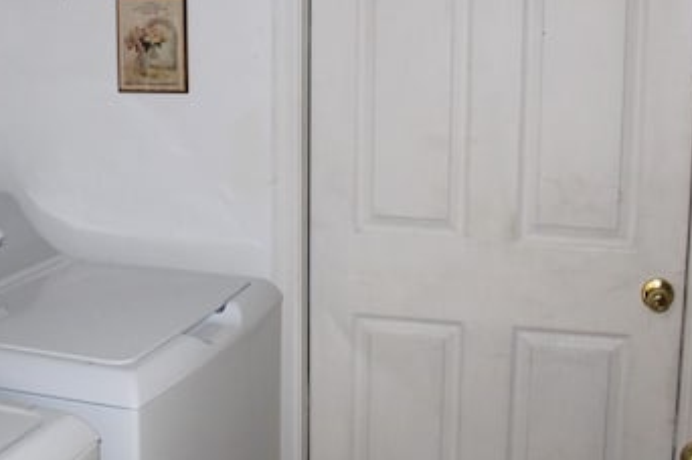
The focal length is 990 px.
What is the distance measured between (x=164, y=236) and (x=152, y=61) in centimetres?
39

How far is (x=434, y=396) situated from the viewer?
7.26 ft

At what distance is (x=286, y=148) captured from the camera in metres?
2.12

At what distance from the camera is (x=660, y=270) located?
2.07 m

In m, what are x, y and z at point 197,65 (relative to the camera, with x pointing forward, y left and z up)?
(2.14, 0.33, 0.36)

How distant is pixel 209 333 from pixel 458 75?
2.40 feet

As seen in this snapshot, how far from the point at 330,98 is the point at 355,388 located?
0.65m

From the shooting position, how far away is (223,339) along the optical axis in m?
1.87

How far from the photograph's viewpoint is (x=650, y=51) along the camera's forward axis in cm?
198

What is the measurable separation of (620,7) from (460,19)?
31 cm

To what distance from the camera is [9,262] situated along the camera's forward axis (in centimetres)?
208

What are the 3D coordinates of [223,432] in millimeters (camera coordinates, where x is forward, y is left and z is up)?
(1885, 231, -378)

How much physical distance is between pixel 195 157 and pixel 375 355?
23.3 inches

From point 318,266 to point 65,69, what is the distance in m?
0.73

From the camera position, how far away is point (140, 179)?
2227 mm

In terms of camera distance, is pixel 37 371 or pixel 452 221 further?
pixel 452 221

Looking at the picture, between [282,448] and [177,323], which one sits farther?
[282,448]

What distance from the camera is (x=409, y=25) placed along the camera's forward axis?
2059 mm

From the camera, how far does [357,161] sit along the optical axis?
2.14 m

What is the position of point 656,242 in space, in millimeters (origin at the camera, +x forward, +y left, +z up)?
(2060, -627, -22)
